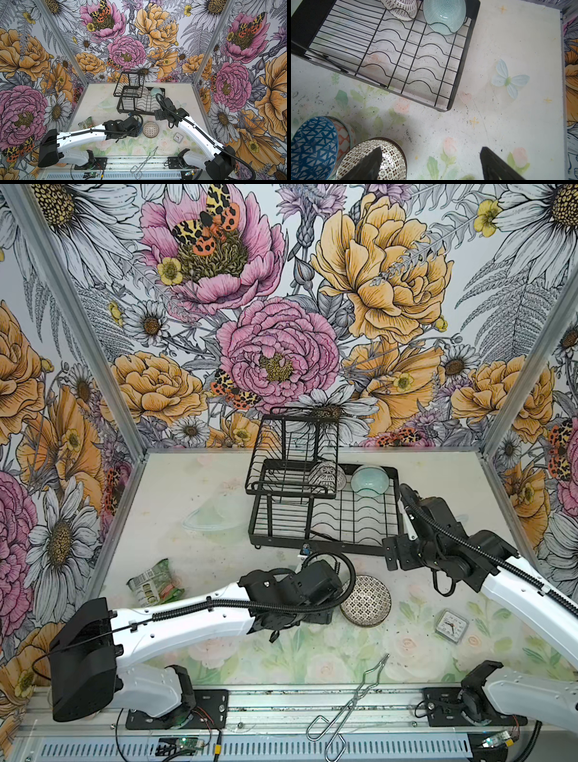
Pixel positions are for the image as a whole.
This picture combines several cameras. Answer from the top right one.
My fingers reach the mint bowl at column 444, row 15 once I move 2 in right, 6 in up and 11 in forward.
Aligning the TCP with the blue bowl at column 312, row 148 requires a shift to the left.
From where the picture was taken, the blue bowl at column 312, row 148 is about 7 in away.
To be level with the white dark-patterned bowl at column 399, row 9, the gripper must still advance 12 in.
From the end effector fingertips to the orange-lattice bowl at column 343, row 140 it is 8 in.
